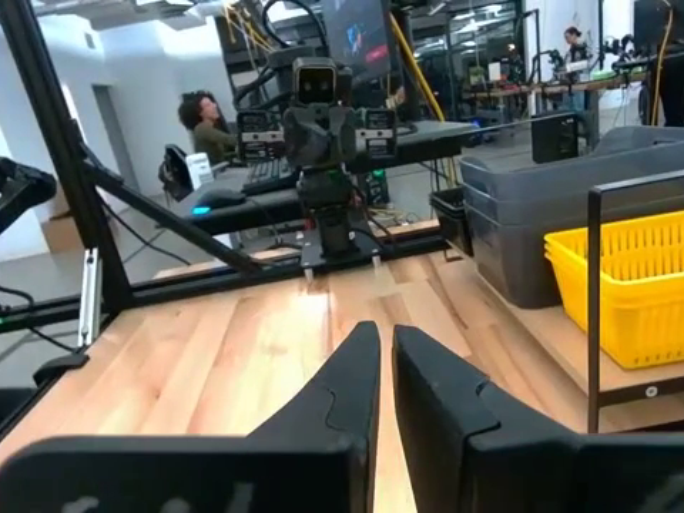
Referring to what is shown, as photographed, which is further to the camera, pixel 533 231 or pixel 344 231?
pixel 344 231

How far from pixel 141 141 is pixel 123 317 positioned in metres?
4.342

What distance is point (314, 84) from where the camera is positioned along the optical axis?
534 mm

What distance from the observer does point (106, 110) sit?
4.429 metres

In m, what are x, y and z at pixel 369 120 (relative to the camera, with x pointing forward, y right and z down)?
(0.566, 0.034, -0.167)

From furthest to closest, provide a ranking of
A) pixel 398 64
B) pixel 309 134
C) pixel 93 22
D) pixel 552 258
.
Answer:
pixel 93 22 → pixel 398 64 → pixel 309 134 → pixel 552 258

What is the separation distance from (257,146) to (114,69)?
4.639 metres

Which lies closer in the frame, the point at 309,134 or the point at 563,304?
the point at 563,304

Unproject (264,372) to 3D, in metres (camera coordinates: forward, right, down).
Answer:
(0.485, -0.082, 0.122)

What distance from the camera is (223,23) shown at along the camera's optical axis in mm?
4308

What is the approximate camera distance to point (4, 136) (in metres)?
3.993

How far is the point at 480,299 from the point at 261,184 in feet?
2.373

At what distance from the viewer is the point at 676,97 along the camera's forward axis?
11.198 feet

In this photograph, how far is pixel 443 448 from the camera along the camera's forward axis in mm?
73

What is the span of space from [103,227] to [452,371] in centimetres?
72.6

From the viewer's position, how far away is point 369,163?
1.919ft

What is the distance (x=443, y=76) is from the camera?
448.8cm

